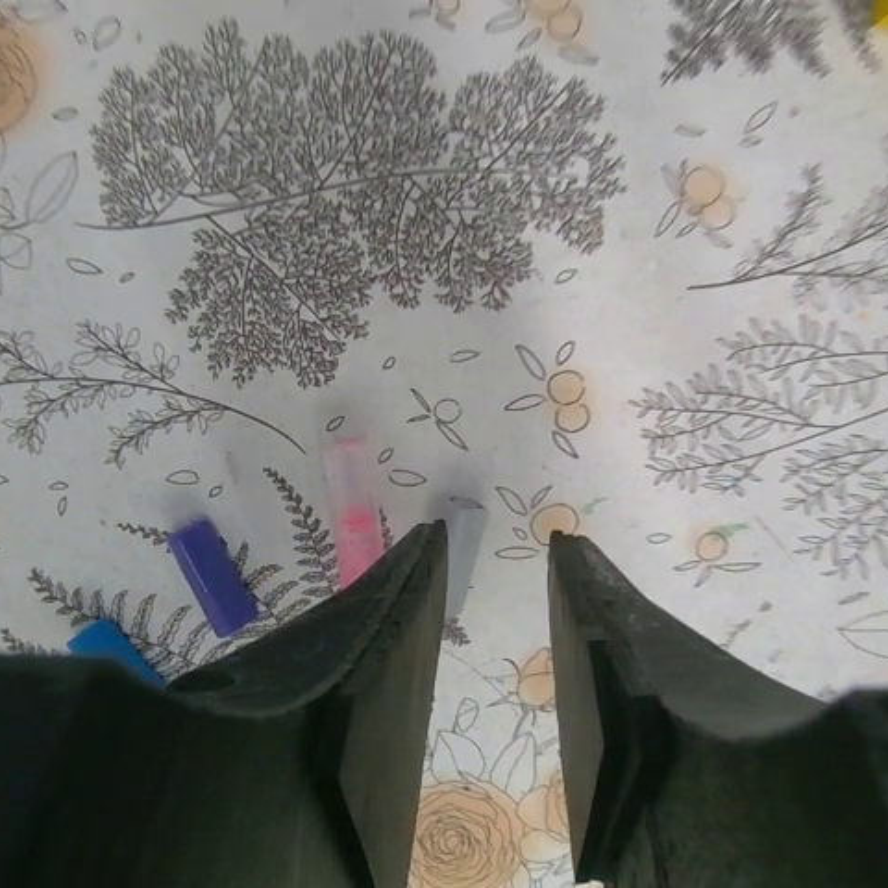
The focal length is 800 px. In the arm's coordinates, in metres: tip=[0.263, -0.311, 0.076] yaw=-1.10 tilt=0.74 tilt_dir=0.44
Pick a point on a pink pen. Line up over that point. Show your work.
Pink pen: at (357, 537)
Where the gripper would land: (486, 490)
Offset right in the image ≈ -0.034 m
Offset up in the image ≈ -0.012 m
Image right, in the arm's axes = (cos(yaw), sin(yaw)) = (cos(-1.10), sin(-1.10)) = (0.454, -0.891)
Image up, in the arm's axes = (-sin(yaw), cos(yaw)) = (0.891, 0.454)
Move = offset right × image right + offset up × image up = -0.034 × (0.454, -0.891) + (-0.012) × (0.891, 0.454) = (-0.026, 0.025) m
New position = tip + move = (0.263, -0.311) + (-0.026, 0.025) = (0.237, -0.286) m
Length of the move = √((-0.026)² + 0.025²) = 0.036 m
Already lined up (within 0.02 m)? 0.036 ≥ 0.02, so no
